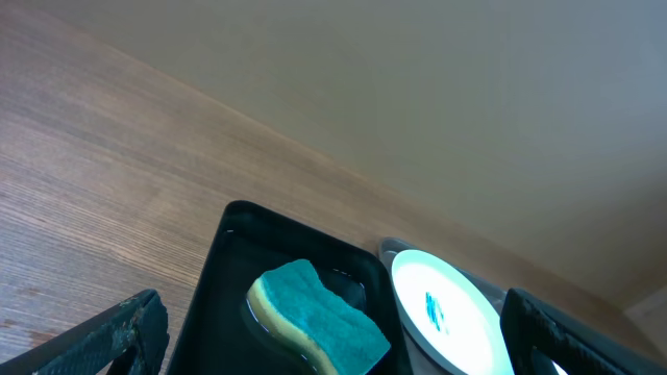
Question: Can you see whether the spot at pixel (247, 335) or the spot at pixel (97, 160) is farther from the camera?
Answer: the spot at pixel (97, 160)

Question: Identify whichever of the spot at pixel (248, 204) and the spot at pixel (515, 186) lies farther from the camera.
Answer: the spot at pixel (515, 186)

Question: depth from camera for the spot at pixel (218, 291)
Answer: 11.2 inches

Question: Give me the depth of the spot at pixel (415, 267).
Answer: 18.6 inches

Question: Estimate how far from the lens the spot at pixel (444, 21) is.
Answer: 20.3 inches

